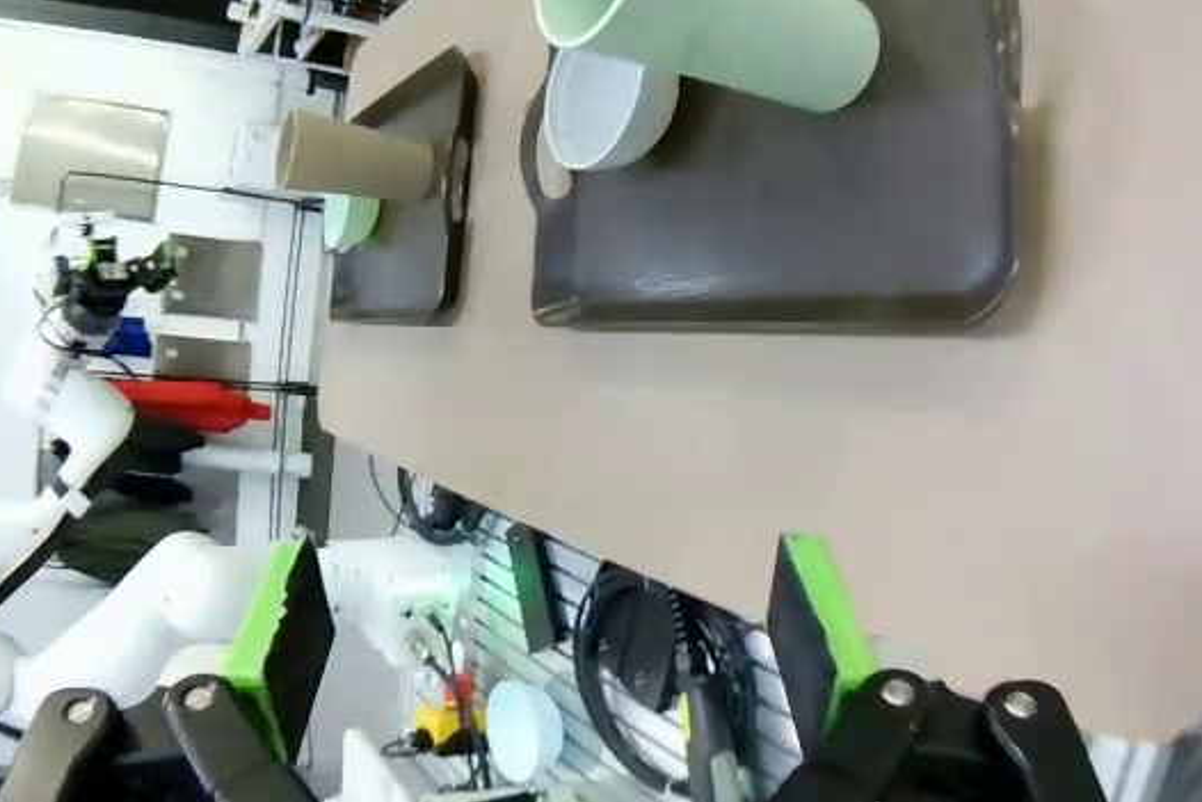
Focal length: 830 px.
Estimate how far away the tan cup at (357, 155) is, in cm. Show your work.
True size ≈ 7.2 cm
Edge pixels: (354, 194), (361, 126)
Size in the image = sqrt((361 - 354)^2 + (194 - 126)^2) = 68 px
Depth = focal length * true size / size in the image = 830 * 7.2 / 68 = 87.9 cm
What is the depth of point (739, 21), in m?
0.33
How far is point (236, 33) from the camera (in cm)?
406.4
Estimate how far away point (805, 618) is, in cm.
11.4
